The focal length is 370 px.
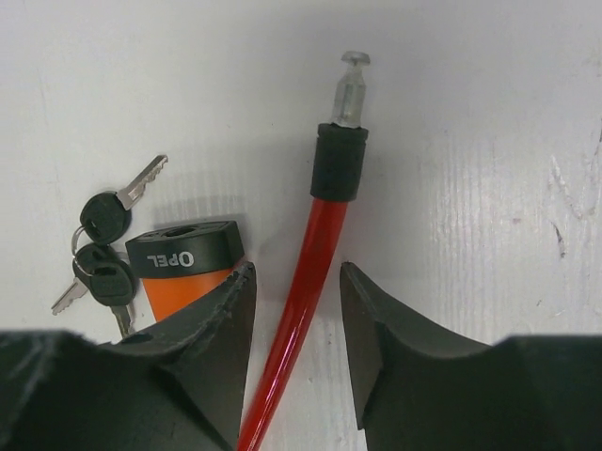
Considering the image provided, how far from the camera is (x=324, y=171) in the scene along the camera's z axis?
0.440 ft

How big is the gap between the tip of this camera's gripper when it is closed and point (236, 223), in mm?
32

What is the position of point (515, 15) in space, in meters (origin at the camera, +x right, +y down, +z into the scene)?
(0.072, -0.071, 0.121)

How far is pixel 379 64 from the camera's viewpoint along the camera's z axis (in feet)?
0.438

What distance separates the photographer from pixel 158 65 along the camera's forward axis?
0.153m

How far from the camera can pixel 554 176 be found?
12.8 cm

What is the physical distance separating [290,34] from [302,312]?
0.359 feet

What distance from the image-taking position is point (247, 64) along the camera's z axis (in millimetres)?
144

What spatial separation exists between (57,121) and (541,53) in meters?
0.200

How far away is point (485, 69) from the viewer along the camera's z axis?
0.126 m

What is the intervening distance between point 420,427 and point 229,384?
0.052 meters

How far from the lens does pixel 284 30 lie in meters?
0.139

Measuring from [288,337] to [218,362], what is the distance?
0.076m

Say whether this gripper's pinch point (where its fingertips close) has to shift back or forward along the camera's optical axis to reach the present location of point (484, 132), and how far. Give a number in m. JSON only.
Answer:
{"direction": "back", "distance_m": 0.019}

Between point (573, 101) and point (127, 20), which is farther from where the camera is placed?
point (127, 20)

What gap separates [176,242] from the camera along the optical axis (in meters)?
0.141

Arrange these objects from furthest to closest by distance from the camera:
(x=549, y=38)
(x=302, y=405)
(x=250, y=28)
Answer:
(x=302, y=405) > (x=250, y=28) > (x=549, y=38)

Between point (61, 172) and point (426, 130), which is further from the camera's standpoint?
point (61, 172)

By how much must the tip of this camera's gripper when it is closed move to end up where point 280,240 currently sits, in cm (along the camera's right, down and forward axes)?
(-0.8, -1.3, 0.6)

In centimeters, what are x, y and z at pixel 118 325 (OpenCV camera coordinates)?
(-9.3, 4.9, 18.3)

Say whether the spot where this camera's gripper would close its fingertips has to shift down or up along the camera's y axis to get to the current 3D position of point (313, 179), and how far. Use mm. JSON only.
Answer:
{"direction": "up", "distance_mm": 36}

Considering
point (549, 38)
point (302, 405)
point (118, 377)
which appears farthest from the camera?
point (302, 405)

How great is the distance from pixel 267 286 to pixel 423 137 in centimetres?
8.8

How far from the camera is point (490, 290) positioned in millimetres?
140

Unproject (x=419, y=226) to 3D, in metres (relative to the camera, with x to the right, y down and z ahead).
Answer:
(0.045, 0.000, 0.141)

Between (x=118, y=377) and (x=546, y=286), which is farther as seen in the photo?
(x=546, y=286)

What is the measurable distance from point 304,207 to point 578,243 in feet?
0.333
